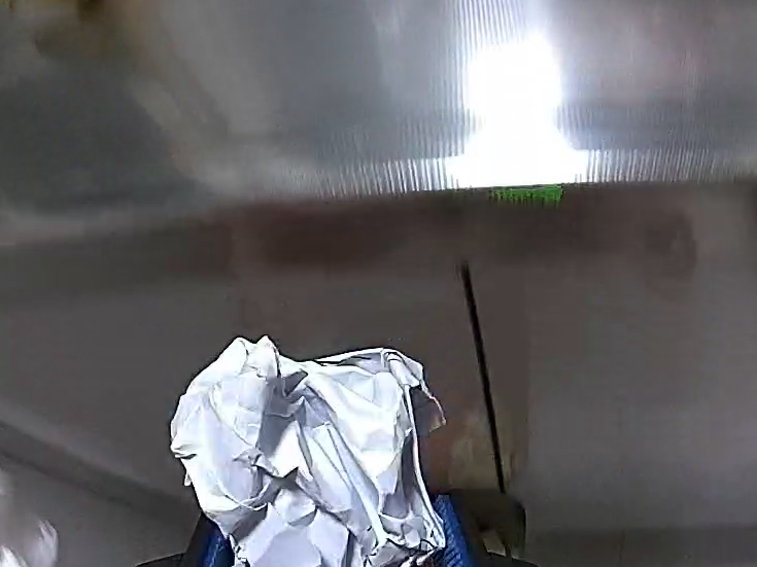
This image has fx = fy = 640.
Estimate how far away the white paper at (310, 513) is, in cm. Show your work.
Real size: about 3.8 cm
Edges: (208, 515), (434, 512)
Size in pixels = sqrt((434 - 208)^2 + (515 - 512)^2) = 226 px
Distance from the camera = focal length * real size / size in pixels = 640 * 3.8 / 226 = 10.8 cm
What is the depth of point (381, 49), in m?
0.183
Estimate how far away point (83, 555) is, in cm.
66.4
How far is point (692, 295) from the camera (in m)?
0.196
